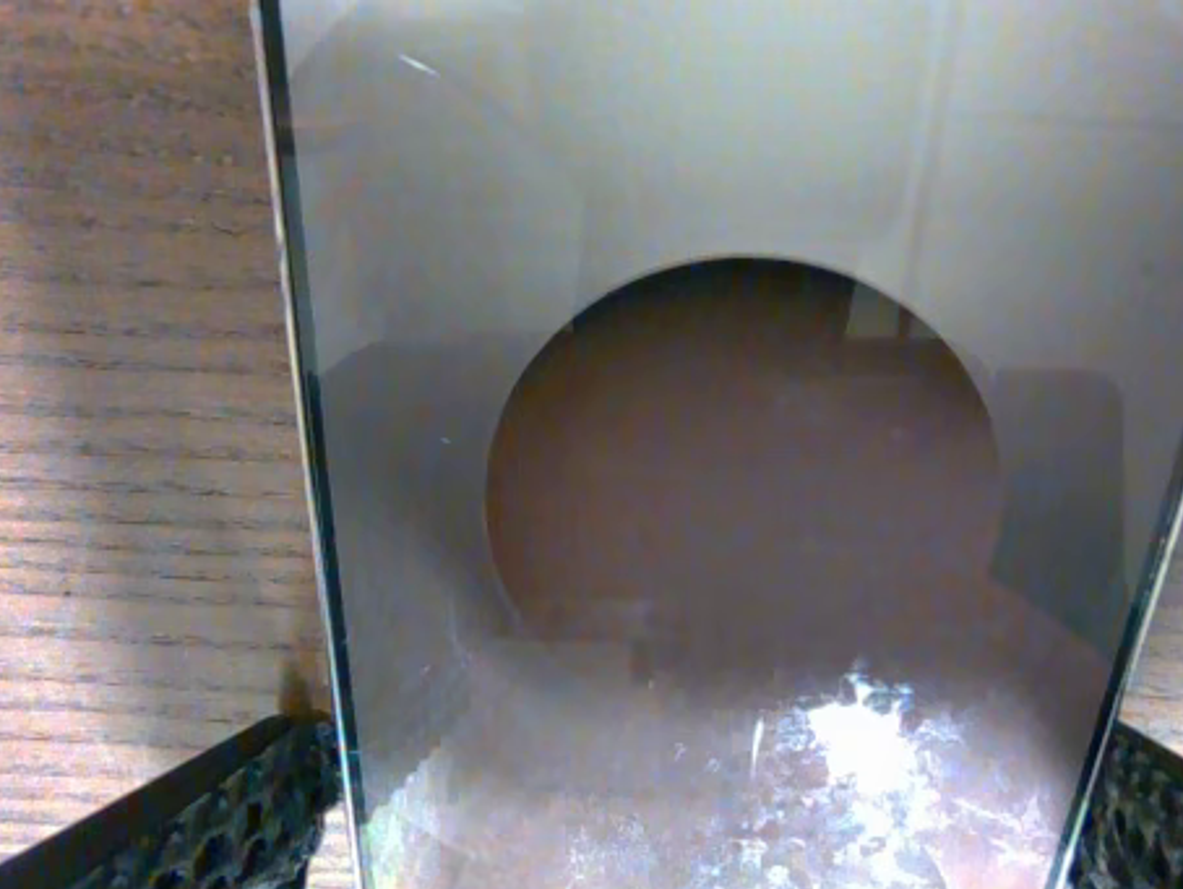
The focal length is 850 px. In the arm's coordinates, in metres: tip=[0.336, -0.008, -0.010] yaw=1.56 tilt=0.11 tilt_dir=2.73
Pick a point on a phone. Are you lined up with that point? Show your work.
Phone: at (769, 272)
Spot straight below the gripper: (689, 769)
Error right in the picture: about 0.006 m
Error up in the picture: about 0.055 m
Picture right, in the arm's axes = (cos(yaw), sin(yaw)) = (cos(1.56), sin(1.56)) = (0.011, 1.000)
Picture up, in the arm's axes = (-sin(yaw), cos(yaw)) = (-1.000, 0.011)
Move = error right * picture right + error up * picture up = 0.006 * (0.011, 1.000) + 0.055 * (-1.000, 0.011) = (-0.055, 0.007) m
New position = tip + move = (0.336, -0.008) + (-0.055, 0.007) = (0.281, -0.001) m
Distance to move = sqrt((-0.055)^2 + 0.007^2) = 0.055 m
Lined up (within 0.02 m)? 0.055 >= 0.02, so no
